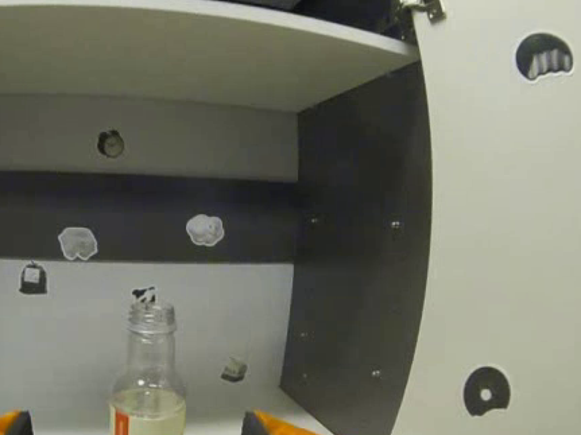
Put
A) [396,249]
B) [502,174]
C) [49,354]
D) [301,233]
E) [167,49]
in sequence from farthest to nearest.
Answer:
[301,233]
[49,354]
[396,249]
[167,49]
[502,174]

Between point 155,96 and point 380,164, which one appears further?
point 155,96

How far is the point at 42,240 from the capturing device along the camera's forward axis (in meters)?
0.433

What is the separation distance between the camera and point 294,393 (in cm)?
52.3

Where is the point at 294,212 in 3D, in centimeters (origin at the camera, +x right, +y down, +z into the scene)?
(0.6, -0.8, 57.3)

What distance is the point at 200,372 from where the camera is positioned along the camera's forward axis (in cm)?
51.4

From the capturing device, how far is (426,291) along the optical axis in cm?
32.9

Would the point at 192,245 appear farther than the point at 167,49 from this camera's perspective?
Yes

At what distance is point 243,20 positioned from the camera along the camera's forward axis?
28.9 cm

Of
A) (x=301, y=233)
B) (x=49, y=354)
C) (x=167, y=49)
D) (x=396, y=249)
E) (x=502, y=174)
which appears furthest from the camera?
(x=301, y=233)

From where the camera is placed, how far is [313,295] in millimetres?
517

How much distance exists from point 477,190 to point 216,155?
337 mm

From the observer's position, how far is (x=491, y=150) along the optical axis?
0.276 metres

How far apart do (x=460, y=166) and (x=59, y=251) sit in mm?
425

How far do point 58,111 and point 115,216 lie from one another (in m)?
0.163

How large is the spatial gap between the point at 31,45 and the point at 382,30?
1.070 ft

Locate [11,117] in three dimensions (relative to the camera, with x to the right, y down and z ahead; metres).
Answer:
(-0.320, -0.142, 0.418)

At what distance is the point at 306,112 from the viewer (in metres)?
0.557

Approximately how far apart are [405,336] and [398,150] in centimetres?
18.2

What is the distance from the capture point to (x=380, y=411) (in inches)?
14.09

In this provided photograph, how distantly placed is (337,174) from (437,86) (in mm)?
186

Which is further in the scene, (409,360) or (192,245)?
(192,245)

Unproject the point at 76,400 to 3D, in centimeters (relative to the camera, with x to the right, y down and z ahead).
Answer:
(-24.8, 26.2, 43.9)
